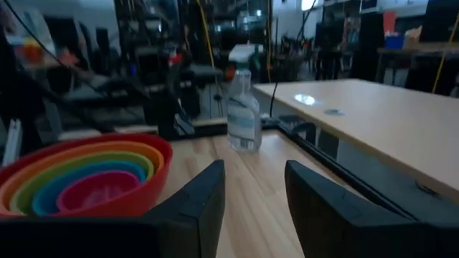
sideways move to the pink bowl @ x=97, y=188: left by 10 in
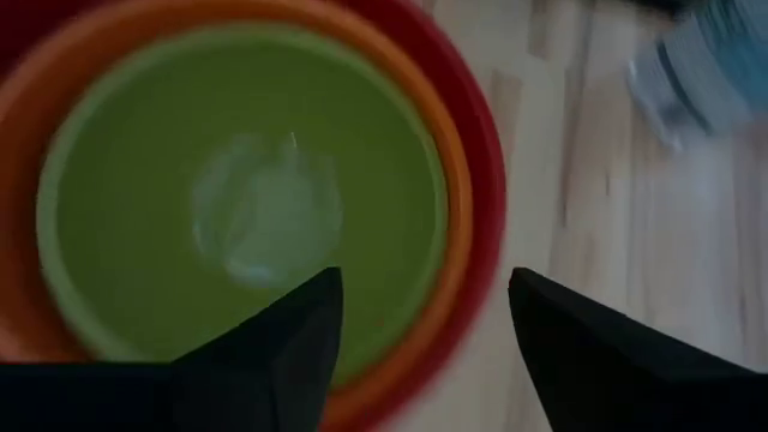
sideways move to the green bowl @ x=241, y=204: left by 4 in
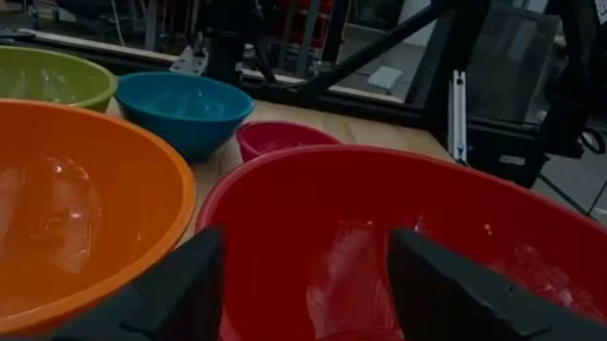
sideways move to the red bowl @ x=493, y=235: right by 5 in
